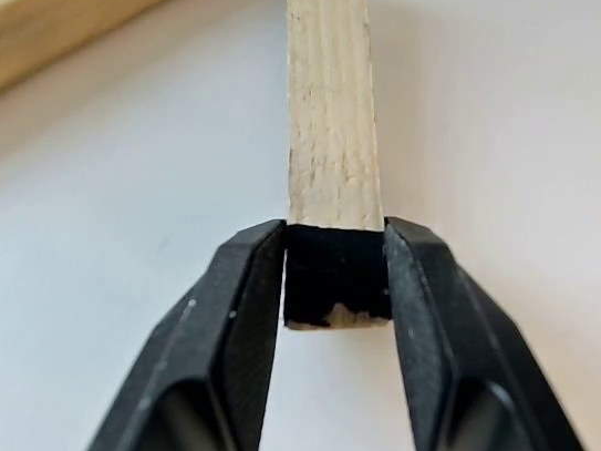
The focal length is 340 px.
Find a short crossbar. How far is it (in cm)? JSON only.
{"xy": [332, 111], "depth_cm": 10.7}
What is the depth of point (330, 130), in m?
0.105
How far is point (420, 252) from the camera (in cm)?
7.3
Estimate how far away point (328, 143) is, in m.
0.104
